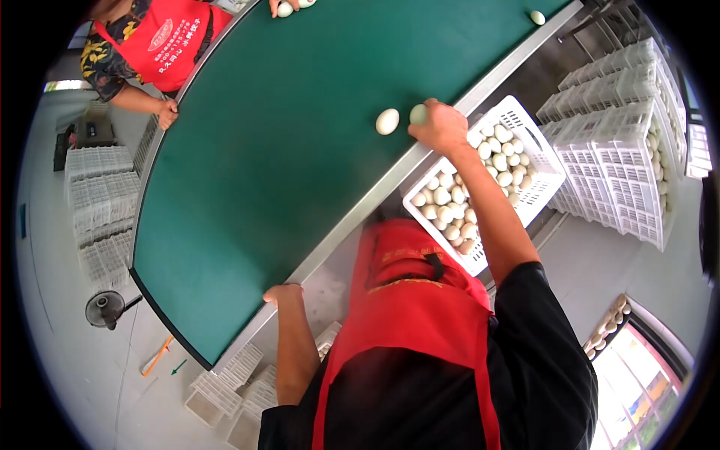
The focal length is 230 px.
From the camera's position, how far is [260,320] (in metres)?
0.633

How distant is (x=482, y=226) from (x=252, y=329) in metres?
0.732

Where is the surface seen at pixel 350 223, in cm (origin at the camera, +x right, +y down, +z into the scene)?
(-3.8, -1.4, 51.7)

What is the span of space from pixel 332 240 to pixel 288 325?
219mm

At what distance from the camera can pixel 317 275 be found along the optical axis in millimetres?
1470

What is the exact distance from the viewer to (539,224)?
1.204m

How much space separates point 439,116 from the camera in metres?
0.370

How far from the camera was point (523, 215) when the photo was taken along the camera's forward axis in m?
0.595

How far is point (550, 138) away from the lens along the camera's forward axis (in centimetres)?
77.2

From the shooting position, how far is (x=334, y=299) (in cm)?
160.5

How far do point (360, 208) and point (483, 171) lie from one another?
0.887 ft

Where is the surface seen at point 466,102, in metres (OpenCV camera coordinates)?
(0.220, -0.283, 0.423)

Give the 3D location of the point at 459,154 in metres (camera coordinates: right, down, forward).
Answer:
(0.160, -0.131, 0.366)

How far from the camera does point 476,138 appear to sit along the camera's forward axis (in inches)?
24.61

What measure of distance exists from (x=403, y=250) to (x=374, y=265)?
0.087 metres

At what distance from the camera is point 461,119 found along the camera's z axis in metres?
0.369

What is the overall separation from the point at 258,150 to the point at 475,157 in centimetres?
53.3

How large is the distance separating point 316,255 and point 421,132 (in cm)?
36.7
